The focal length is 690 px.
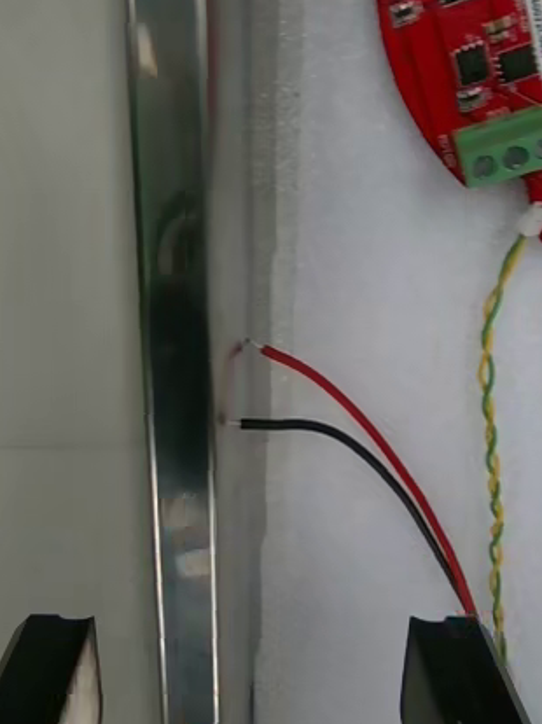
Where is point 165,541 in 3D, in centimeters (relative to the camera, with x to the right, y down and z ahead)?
(-1.9, 3.2, 12.5)

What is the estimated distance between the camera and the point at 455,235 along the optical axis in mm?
130

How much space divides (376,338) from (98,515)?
3.02 inches

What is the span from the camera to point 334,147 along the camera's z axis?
0.124 metres

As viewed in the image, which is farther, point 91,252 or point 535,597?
point 535,597

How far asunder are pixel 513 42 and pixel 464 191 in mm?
27

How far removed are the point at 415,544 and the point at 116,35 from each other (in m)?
0.121

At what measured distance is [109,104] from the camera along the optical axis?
0.126 m

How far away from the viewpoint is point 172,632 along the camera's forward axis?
5.22 inches

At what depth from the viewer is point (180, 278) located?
107 mm

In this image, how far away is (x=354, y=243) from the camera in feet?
0.430

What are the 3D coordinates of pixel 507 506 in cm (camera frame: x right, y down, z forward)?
(5.1, 3.1, 15.2)

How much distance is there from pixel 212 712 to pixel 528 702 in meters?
0.080

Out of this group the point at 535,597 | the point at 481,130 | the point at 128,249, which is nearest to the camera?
the point at 481,130

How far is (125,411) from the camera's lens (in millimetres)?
151

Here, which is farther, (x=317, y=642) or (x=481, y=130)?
(x=317, y=642)

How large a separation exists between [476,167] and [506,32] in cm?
2.4

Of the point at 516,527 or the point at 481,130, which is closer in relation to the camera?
the point at 481,130

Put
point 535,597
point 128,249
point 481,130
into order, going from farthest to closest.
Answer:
point 535,597, point 128,249, point 481,130

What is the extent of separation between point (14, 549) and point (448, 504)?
10.1 cm

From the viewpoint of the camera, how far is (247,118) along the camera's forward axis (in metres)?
0.118

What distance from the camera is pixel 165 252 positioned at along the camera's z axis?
0.345ft

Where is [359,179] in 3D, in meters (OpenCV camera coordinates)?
(0.016, -0.034, 0.126)
